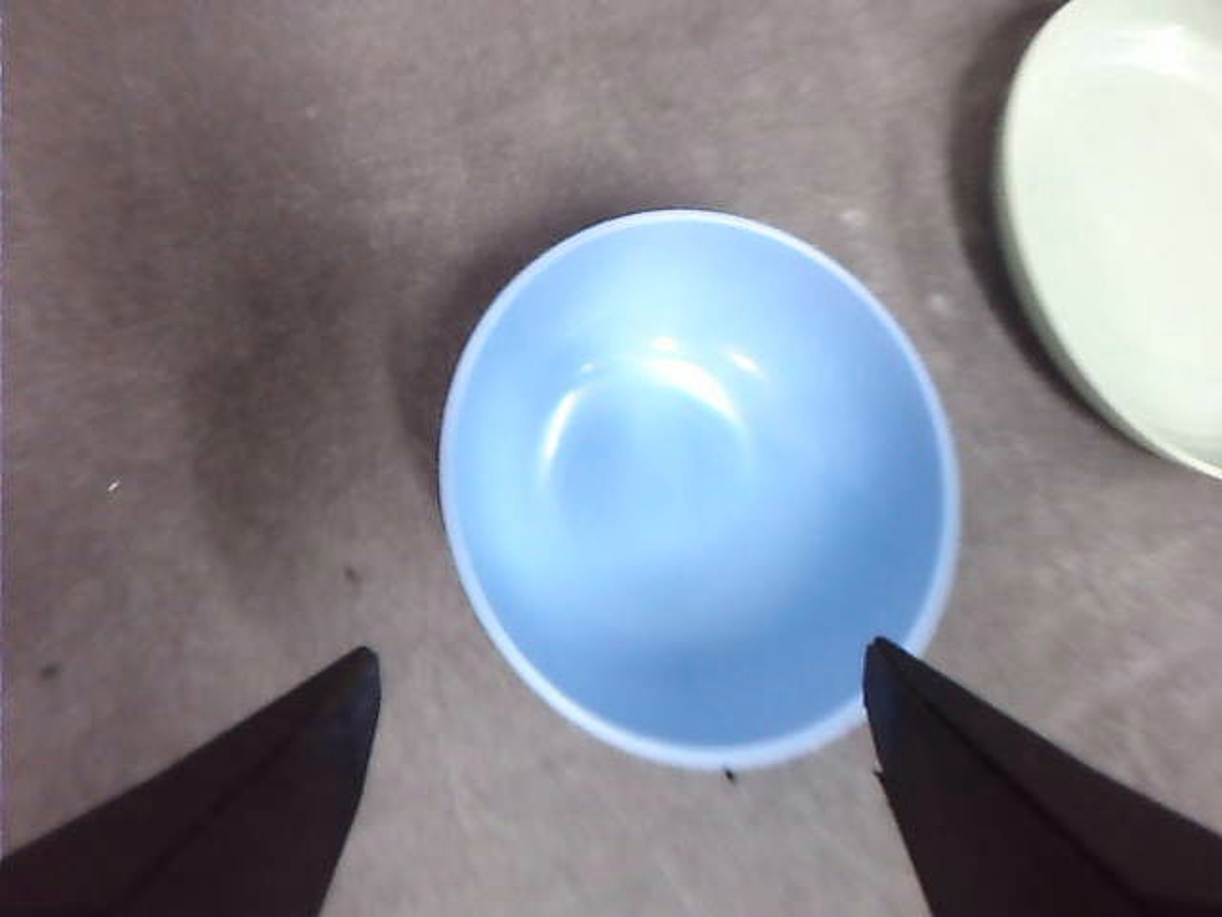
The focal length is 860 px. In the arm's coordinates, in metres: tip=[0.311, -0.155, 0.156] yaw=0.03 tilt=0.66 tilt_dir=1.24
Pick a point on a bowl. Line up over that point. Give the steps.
Bowl: pixel (701, 486)
Spot straight below the gripper: (542, 674)
Gap right in the picture ≈ 0.056 m
Gap up in the picture ≈ 0.055 m
Picture right, in the arm's axes = (cos(yaw), sin(yaw)) = (cos(0.03), sin(0.03)) = (1.000, 0.030)
Picture up, in the arm's axes = (-sin(yaw), cos(yaw)) = (-0.030, 1.000)
Move = gap right * picture right + gap up * picture up = 0.056 * (1.000, 0.030) + 0.055 * (-0.030, 1.000) = (0.054, 0.057) m
Target = tip + move = (0.311, -0.155) + (0.054, 0.057) = (0.365, -0.098) m
Length of the move = sqrt(0.054^2 + 0.057^2) = 0.079 m
Lined up already (within 0.02 m)? 0.079 >= 0.02, so no
